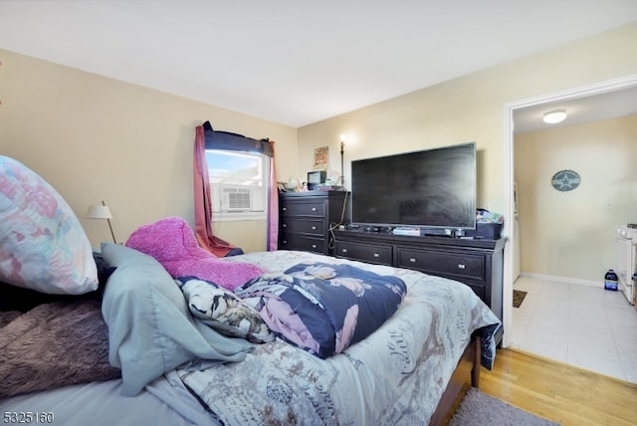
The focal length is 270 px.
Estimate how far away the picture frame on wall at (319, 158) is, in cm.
375.0
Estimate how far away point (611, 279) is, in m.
3.553
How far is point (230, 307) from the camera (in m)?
0.823
